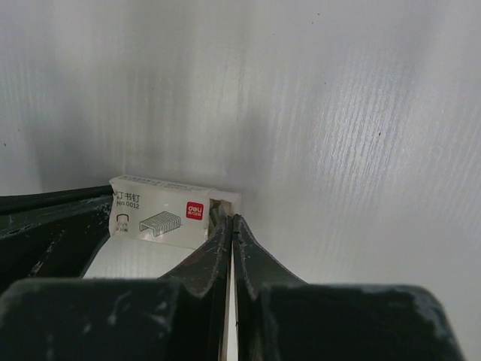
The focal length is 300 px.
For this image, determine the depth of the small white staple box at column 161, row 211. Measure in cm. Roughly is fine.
~15 centimeters
